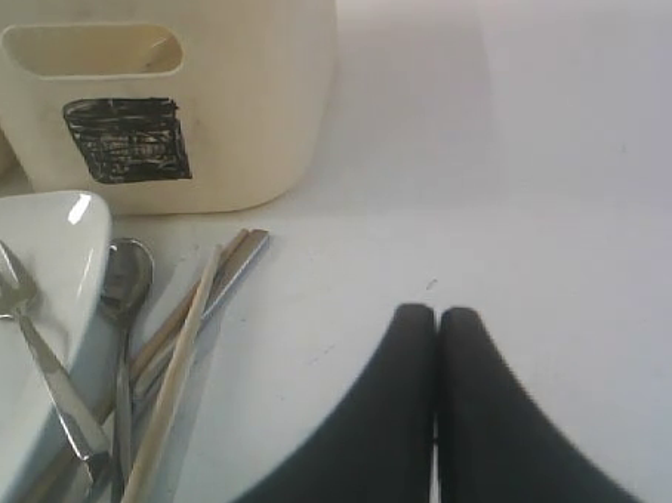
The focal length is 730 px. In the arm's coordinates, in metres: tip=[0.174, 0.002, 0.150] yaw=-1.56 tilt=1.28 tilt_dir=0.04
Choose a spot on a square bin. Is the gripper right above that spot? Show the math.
Square bin: pixel (233, 28)
Where the gripper would land: below the image
Offset right in the image ≈ -0.094 m
Offset up in the image ≈ 0.217 m
Image right, in the arm's axes = (cos(yaw), sin(yaw)) = (cos(-1.56), sin(-1.56)) = (0.011, -1.000)
Image up, in the arm's axes = (-sin(yaw), cos(yaw)) = (1.000, 0.011)
Move = offset right · image right + offset up · image up = -0.094 · (0.011, -1.000) + 0.217 · (1.000, 0.011) = (0.216, 0.096) m
New position = tip + move = (0.174, 0.002) + (0.216, 0.096) = (0.390, 0.098) m
Distance to move = √(0.216² + 0.096²) = 0.236 m
Lined up (within 0.02 m)? 0.236 ≥ 0.02, so no
